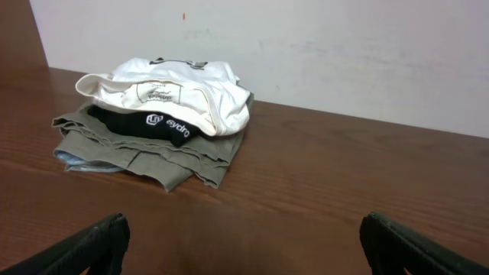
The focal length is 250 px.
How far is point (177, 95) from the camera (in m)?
0.343
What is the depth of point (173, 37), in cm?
56.1
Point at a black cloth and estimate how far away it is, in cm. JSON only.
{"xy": [153, 125], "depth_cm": 33.1}
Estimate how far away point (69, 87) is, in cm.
53.9
